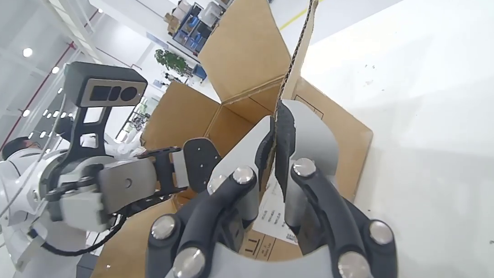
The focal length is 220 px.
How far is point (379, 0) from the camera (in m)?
1.595
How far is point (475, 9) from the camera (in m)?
0.277
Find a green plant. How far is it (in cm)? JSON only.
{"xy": [173, 61], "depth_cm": 683.5}
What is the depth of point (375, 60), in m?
0.395
